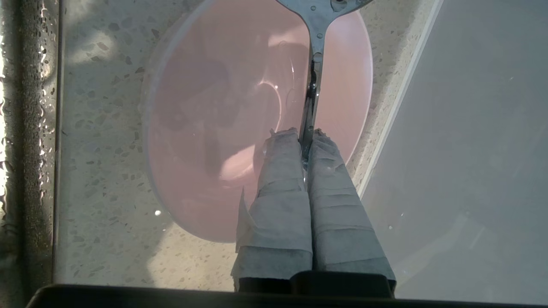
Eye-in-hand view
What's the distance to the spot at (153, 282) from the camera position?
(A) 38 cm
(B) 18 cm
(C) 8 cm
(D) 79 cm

B

